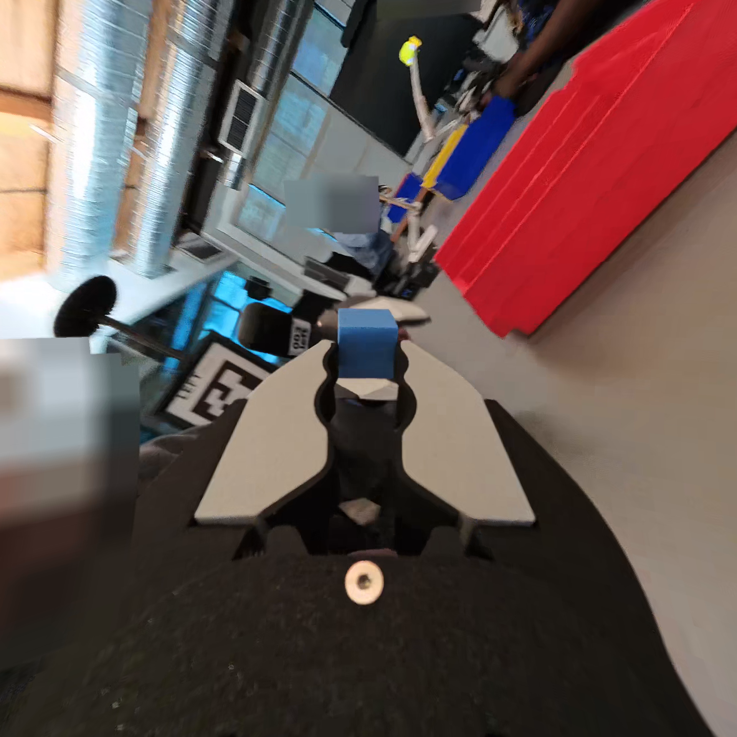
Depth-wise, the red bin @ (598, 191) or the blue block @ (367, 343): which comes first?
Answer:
The blue block.
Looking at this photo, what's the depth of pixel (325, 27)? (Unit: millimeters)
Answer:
3817 mm.
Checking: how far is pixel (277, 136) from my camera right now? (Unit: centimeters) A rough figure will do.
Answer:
440 cm.
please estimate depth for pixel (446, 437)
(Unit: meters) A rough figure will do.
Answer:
0.08 m.
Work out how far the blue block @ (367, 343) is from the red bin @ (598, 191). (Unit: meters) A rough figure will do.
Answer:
0.29 m.
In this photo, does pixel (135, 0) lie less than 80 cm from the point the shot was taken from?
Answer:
Nope.
